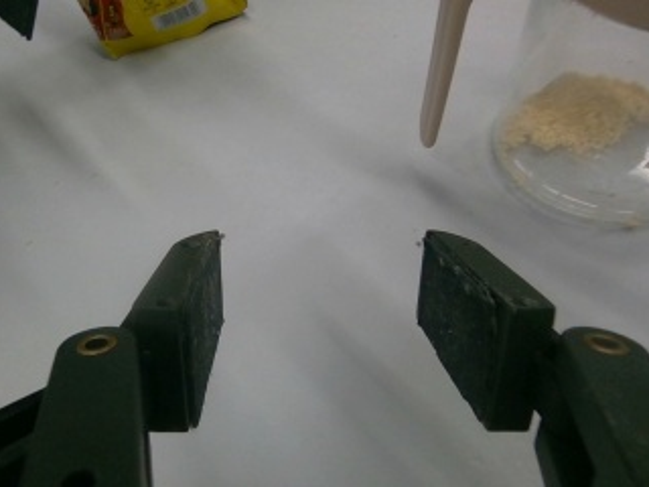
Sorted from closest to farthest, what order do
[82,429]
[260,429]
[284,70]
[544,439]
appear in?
[82,429]
[544,439]
[260,429]
[284,70]

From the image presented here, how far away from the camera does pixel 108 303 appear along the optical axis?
17.6 centimetres

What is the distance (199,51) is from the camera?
0.887 feet

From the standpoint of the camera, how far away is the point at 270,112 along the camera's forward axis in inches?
9.03

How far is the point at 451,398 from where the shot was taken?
0.14m

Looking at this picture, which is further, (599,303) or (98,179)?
(98,179)

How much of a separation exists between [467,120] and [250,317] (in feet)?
0.44

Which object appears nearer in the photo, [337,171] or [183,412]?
[183,412]

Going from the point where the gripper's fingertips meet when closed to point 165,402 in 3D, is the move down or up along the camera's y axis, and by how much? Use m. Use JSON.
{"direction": "down", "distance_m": 0.020}

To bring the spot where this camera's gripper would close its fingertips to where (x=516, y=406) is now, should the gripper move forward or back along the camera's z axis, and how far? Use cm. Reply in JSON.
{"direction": "back", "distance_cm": 3.5}

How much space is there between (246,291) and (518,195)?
114 mm

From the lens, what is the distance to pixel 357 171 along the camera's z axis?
0.655 feet

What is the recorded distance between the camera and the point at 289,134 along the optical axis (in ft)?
0.71

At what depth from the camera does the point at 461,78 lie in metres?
0.23

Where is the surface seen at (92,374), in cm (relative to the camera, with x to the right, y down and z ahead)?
(-3.2, 1.8, 5.8)

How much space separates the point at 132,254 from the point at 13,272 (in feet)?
0.20

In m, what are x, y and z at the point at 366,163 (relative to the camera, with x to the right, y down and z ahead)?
(0.018, -0.036, 0.202)

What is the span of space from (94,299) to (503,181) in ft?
0.58

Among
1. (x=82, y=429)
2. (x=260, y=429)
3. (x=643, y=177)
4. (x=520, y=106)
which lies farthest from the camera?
(x=520, y=106)

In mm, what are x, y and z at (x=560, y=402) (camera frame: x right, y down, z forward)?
(35, 24, 69)

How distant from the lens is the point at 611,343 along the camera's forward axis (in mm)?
70

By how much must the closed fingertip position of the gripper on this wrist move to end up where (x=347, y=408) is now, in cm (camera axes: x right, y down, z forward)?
(0.8, 4.7, 3.1)

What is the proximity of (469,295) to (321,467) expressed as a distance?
83 millimetres

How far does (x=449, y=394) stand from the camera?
143 millimetres

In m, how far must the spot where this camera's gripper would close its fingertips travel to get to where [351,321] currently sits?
0.05

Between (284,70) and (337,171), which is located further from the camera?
(284,70)
